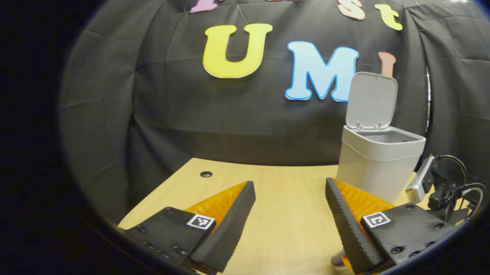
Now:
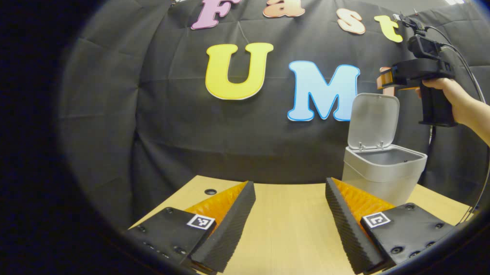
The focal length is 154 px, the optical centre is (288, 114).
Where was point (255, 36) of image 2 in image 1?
[254, 18]
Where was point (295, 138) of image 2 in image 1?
[292, 118]
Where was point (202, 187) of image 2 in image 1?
[198, 170]
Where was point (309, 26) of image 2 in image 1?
[309, 9]
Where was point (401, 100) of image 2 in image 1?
[400, 83]
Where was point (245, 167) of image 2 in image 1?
[241, 148]
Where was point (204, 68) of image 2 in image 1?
[202, 48]
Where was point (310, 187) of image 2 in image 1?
[307, 169]
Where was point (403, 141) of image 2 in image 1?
[401, 123]
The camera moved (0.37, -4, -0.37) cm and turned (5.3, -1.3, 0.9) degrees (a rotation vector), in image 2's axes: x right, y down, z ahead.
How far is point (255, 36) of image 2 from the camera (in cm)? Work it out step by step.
Same point in image 1: (254, 18)
Lens distortion: too large to triangulate
Estimated depth ≈ 64.9 cm
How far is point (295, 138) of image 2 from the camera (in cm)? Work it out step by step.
Same point in image 1: (292, 118)
Lens distortion: small
Corrected for the turn = (292, 118) rotated by (-5.3, 1.3, -0.9) degrees = (296, 132)
Parallax in y = 132 - 138 = -6 px, too small to triangulate
Estimated depth ≈ 69.6 cm
